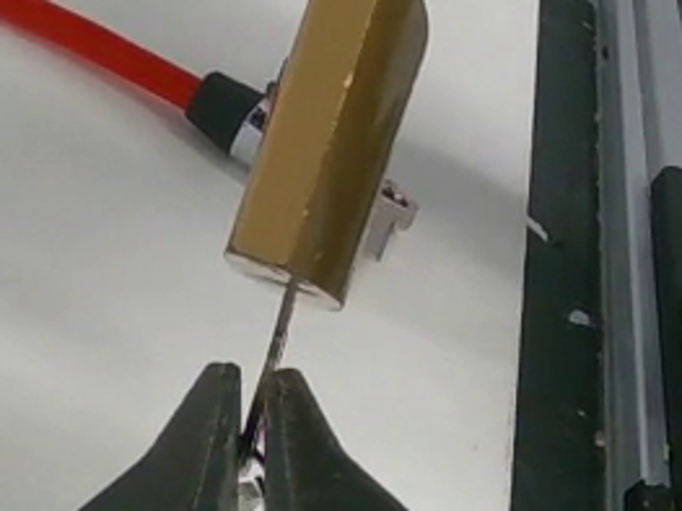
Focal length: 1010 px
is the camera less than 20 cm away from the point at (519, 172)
no

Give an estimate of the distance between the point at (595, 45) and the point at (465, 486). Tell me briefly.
Looks like 33.1 cm.

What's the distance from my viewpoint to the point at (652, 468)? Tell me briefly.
The point at (652, 468) sits about 32.5 cm away.

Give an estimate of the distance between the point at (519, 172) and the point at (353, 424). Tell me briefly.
Approximately 15.8 cm.

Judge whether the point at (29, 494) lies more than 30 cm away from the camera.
no

